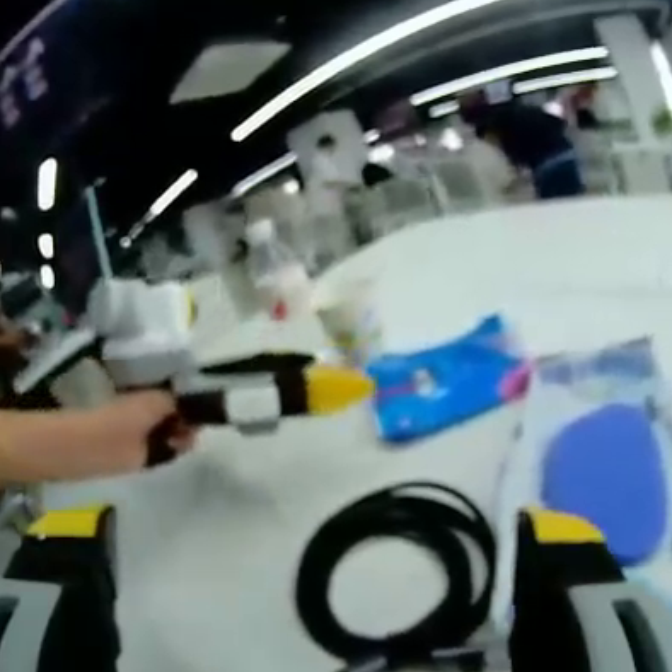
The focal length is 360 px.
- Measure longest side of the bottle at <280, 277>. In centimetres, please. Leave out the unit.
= 11.5
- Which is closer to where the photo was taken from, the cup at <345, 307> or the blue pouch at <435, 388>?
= blue pouch
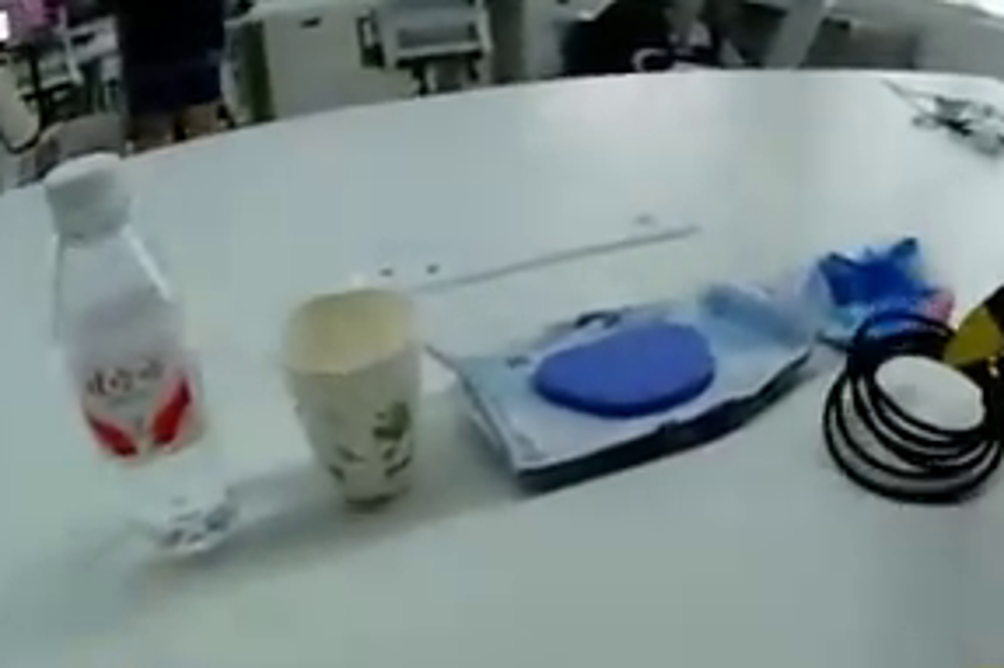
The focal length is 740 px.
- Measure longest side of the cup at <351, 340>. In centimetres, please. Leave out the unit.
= 9.8
